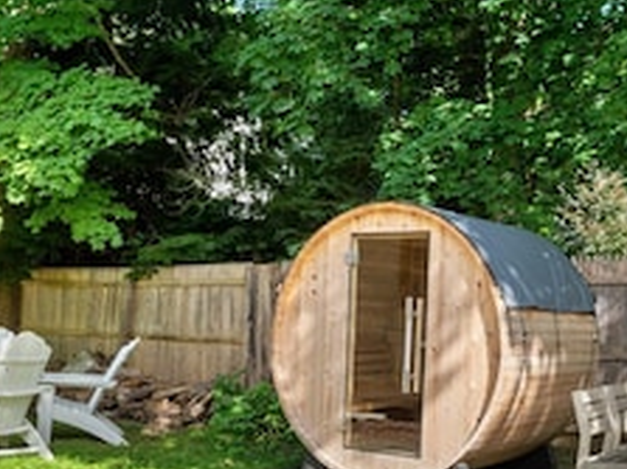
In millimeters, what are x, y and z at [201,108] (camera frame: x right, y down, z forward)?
(-1516, -1718, 12761)

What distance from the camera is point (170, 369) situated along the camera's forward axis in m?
11.3

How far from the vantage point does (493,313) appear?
585 cm

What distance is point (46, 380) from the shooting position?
8.15 m

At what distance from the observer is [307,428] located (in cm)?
669

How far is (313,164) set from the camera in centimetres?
1161

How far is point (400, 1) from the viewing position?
34.8 feet

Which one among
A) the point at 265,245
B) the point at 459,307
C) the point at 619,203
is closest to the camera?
the point at 459,307

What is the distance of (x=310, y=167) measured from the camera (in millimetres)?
11659

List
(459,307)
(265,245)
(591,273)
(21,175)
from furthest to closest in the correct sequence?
(265,245) → (21,175) → (591,273) → (459,307)

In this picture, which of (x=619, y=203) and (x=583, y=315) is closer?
(x=583, y=315)

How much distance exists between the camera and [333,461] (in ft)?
21.2

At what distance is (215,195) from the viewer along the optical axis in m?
13.0

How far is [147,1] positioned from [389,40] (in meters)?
4.28

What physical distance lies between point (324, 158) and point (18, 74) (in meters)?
3.78

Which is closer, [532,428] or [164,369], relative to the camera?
[532,428]

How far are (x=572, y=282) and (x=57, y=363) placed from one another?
8.17 metres

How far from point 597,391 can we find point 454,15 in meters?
6.80

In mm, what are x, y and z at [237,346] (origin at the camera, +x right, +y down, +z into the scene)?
(-879, 1364, 10483)

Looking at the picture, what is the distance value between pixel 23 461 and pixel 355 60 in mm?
5721

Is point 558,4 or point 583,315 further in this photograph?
point 558,4

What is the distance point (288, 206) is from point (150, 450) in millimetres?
4496

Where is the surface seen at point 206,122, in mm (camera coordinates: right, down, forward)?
(-1485, -1572, 13136)
